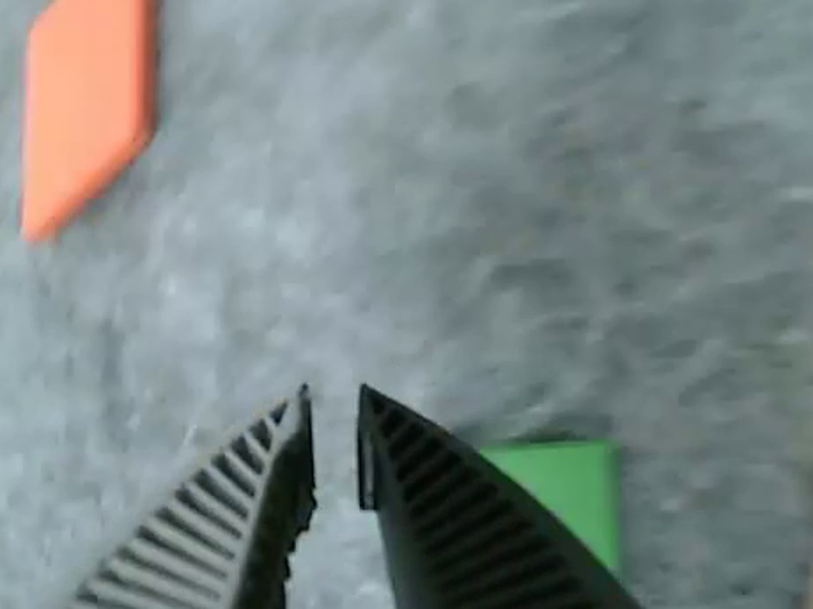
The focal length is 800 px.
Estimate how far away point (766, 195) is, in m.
0.17
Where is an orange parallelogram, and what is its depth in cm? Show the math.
Pixel: (89, 80)
Opposite edges: (25, 79), (156, 82)
Apparent size = sqrt((156 - 25)^2 + (82 - 79)^2) = 131 px
Actual size: about 2.8 cm
Depth = focal length * actual size / apparent size = 800 * 2.8 / 131 = 17.1 cm
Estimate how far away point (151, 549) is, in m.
0.09
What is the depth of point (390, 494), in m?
0.10
